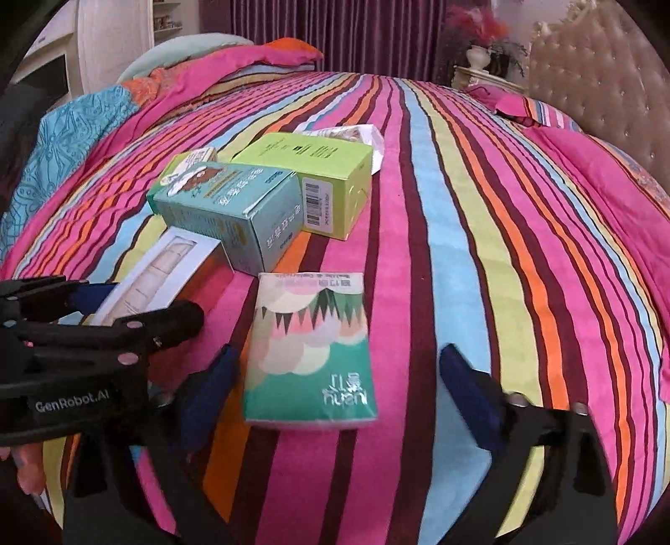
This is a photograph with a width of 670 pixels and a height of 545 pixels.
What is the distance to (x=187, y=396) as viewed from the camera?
6.2cm

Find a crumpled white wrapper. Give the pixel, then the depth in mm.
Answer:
(360, 133), 176 mm

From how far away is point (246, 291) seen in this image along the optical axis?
0.14 m

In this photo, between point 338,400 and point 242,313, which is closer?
point 338,400

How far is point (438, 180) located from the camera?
0.753ft

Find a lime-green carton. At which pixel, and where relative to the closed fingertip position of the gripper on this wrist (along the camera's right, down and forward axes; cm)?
(310, 175), offset (-1.8, -9.2, 0.7)

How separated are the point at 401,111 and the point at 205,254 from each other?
45.8cm

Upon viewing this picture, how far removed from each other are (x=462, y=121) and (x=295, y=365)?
0.56 m

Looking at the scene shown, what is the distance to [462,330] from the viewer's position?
126 millimetres

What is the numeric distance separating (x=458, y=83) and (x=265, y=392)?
1972 mm

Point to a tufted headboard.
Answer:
[607,96]

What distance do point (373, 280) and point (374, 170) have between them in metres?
0.12

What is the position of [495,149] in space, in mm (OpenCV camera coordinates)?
(255, -205, 328)

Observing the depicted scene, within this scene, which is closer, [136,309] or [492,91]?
[136,309]

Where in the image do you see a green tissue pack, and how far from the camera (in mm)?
(310,352), 95 mm

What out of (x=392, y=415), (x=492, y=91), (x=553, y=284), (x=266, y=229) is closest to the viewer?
(x=392, y=415)

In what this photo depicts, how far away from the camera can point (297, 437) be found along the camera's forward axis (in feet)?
0.30

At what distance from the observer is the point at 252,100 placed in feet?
1.56

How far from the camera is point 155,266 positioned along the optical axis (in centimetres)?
11.3

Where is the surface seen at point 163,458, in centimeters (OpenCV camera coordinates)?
(-4.1, 4.3, 3.7)

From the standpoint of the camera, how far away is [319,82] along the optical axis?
0.67m
